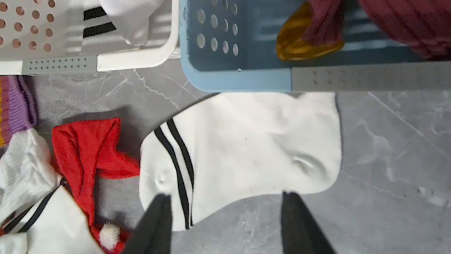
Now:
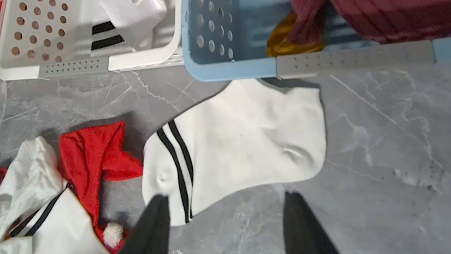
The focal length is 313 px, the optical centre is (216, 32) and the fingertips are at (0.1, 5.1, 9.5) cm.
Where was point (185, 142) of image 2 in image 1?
[185, 143]
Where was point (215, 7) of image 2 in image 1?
out of view
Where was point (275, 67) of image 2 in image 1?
[290, 81]
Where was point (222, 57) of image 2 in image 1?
[225, 57]
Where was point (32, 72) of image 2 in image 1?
[15, 68]
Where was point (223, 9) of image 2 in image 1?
out of view
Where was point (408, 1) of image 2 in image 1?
out of view
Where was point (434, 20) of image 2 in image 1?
out of view
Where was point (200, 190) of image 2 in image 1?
[201, 196]
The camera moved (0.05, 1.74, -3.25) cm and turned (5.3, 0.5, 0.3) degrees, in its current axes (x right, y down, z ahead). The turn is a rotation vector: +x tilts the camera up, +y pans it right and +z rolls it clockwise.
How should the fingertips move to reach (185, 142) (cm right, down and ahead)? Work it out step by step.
In image 1: (185, 143)
Lens distortion: small
With the camera's turn undone = (185, 143) rotated by (-5.3, -0.5, -0.3) degrees = (182, 177)
Shift in y = 177 - 142 = 35 px
Pixels from centre = 177 - 32 = 145 px
Depth = (focal length * move down - pixels from centre * move ahead) / shift = (313 * 1.74 - 145 * (-3.25)) / 35 = (544.62 - (-471.25)) / 35 = 1015.87 / 35 = 29.0 cm
Right of the camera: about -2.9 cm
Down from the camera: about 9.6 cm
Offset = (right, down, depth) - fingertips = (-2.9, 9.6, 29.0) - (0.1, 5.1, 9.5) = (-3.0, 4.5, 19.5) cm
Between the fingers? no
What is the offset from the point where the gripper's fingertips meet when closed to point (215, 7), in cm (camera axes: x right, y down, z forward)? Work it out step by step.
In image 1: out of view, so can't triangulate
Depth by eye: about 25.9 cm
Right of the camera: about 0.0 cm
Down from the camera: about -1.9 cm
Offset = (right, down, depth) - fingertips = (0.0, -1.9, 25.9) - (0.1, 5.1, 9.5) = (-0.1, -7.0, 16.4) cm
Between the fingers? no
